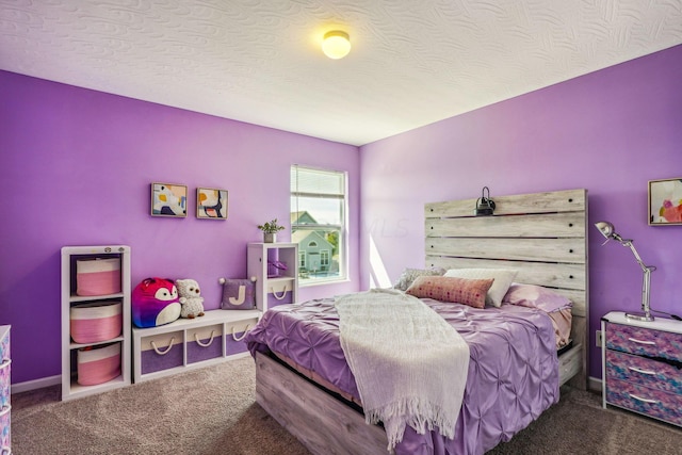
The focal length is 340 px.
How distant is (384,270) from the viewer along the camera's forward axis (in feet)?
15.0

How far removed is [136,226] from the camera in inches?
127

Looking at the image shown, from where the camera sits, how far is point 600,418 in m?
2.24

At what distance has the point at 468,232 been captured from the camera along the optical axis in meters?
3.45

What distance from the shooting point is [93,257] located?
9.70 feet

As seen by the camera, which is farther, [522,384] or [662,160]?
[662,160]

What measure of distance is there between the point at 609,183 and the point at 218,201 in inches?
140

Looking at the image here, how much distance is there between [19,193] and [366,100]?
3.01m

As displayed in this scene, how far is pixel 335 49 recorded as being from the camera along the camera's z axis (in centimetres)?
215

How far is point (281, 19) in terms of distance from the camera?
6.66 ft

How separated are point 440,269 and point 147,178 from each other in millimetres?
3021

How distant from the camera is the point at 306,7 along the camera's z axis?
1.92 m

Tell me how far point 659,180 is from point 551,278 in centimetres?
100

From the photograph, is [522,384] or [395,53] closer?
[522,384]

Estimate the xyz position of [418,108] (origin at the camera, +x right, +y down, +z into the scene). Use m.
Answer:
(0.79, -1.22, 3.48)

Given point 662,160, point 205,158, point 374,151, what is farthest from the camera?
point 374,151

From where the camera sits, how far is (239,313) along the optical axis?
3.47 m

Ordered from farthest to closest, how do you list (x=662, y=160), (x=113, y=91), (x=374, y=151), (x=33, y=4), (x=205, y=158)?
(x=374, y=151) → (x=205, y=158) → (x=113, y=91) → (x=662, y=160) → (x=33, y=4)

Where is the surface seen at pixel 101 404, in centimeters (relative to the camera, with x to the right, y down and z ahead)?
(-174, 129, 248)

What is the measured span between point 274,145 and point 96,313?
2493 mm

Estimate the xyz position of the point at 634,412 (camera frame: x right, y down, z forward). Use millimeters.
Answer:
(1941, 1226, 2252)

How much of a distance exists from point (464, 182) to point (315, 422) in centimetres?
278

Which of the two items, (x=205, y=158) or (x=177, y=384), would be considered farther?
(x=205, y=158)
